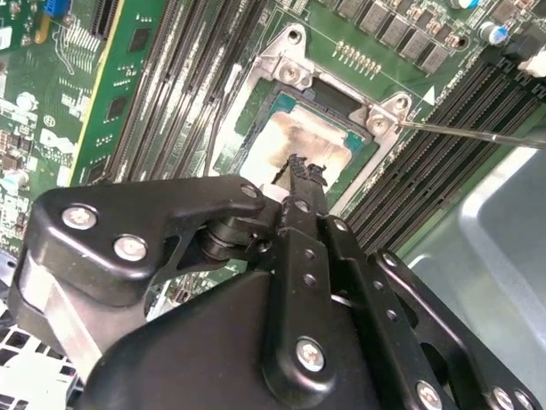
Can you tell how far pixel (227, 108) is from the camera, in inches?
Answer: Approximately 6.3 inches.
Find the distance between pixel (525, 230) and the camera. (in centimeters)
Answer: Its depth is about 15.2 centimeters.
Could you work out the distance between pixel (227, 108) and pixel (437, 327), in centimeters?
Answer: Straight line: 11.9 centimeters.
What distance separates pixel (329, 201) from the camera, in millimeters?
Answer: That's 186 millimeters.
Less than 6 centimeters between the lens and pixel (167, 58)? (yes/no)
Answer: no
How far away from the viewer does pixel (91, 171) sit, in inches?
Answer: It's about 6.1 inches away.
